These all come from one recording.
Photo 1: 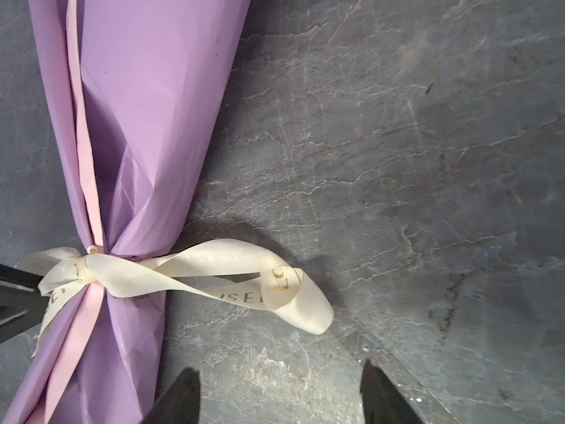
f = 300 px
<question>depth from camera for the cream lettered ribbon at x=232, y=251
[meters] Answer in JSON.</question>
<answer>{"result_m": 0.182}</answer>
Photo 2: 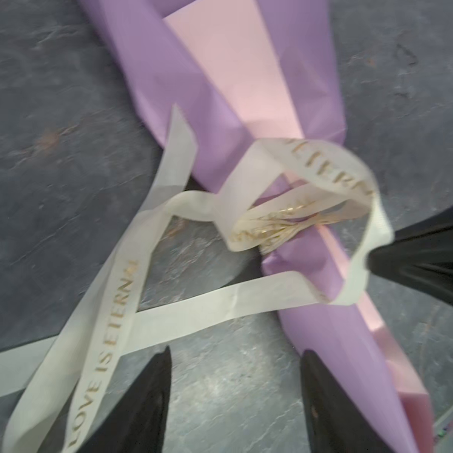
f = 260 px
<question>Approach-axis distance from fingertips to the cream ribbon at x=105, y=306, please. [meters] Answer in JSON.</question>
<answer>{"result_m": 0.083}</answer>
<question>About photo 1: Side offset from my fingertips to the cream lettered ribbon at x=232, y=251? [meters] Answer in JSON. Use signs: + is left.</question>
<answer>{"left_m": 0.027}</answer>
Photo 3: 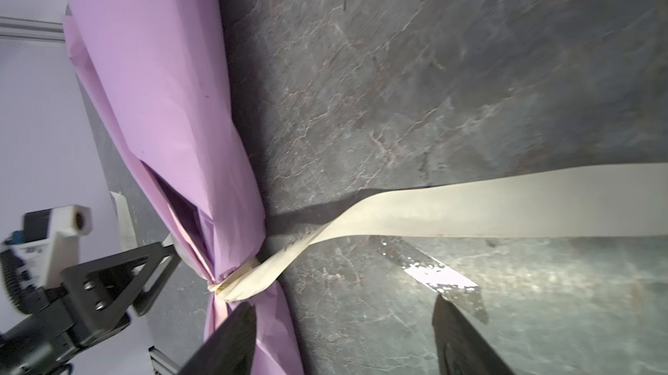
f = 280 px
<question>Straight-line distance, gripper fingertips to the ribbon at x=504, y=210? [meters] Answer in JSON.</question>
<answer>{"result_m": 0.088}</answer>
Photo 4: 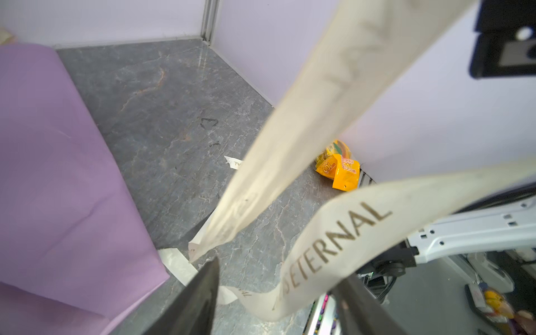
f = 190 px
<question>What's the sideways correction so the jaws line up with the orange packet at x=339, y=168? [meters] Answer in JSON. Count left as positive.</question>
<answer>{"left_m": -0.180}</answer>
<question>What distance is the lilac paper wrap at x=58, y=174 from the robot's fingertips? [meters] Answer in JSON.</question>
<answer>{"result_m": 0.320}</answer>
